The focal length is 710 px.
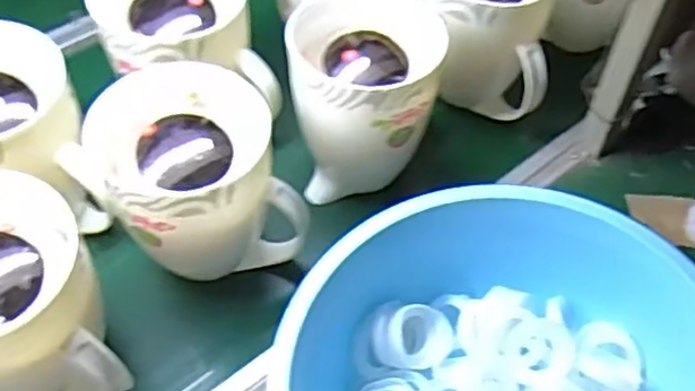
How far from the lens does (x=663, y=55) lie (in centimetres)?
91.3

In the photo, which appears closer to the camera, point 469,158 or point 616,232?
point 616,232

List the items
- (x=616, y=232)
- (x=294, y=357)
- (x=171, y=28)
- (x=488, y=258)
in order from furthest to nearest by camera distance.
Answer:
(x=171, y=28) > (x=488, y=258) > (x=616, y=232) > (x=294, y=357)

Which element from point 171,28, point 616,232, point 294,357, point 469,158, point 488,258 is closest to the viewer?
point 294,357

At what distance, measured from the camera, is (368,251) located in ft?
2.060

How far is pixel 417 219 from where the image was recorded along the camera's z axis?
25.46 inches

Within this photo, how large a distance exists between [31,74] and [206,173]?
0.191 m

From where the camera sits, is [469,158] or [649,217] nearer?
[649,217]

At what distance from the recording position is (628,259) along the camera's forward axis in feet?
2.032

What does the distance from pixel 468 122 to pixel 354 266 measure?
1.109 ft

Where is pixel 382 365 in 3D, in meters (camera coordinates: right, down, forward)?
(0.034, 0.161, 0.663)

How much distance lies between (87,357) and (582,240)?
17.29 inches

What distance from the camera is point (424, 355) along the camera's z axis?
67.1 centimetres

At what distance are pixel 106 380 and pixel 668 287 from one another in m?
0.483

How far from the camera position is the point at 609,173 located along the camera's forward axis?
832 millimetres

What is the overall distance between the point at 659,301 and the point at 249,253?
15.66 inches

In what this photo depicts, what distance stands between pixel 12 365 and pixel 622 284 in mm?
512

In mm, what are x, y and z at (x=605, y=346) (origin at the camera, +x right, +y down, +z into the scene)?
(246, 144, 655)

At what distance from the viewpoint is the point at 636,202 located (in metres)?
0.803

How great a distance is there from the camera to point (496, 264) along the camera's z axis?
2.251 feet

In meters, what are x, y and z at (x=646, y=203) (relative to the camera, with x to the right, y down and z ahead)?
(0.346, 0.009, 0.799)

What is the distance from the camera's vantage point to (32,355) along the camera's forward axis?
55.1cm

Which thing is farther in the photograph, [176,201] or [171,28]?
[171,28]
